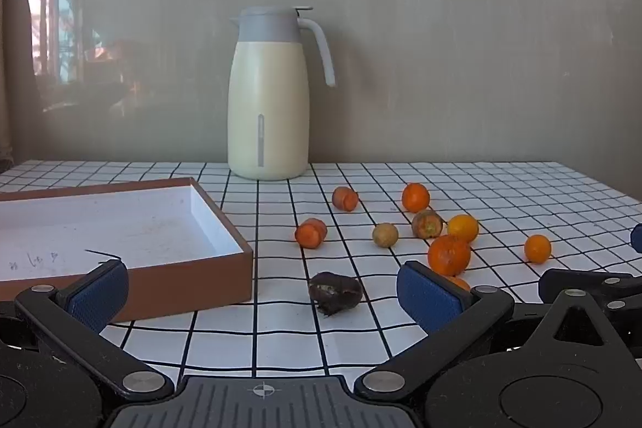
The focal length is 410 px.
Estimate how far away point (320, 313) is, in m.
0.314
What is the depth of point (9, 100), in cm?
76.0
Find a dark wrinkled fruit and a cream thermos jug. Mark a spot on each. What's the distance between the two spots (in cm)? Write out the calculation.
Dark wrinkled fruit: at (333, 292), depth ~ 30.2 cm
Cream thermos jug: at (269, 94), depth ~ 61.9 cm
Gap across the image ~ 21.1 cm
Depth gap = 61.9 - 30.2 = 31.7 cm
Total distance = sqrt(gap across the image**2 + depth gap**2) = sqrt(21.1**2 + 31.7**2) = 38.1 cm
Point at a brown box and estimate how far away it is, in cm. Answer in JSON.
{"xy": [156, 215], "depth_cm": 49.1}
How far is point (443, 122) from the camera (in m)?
0.775
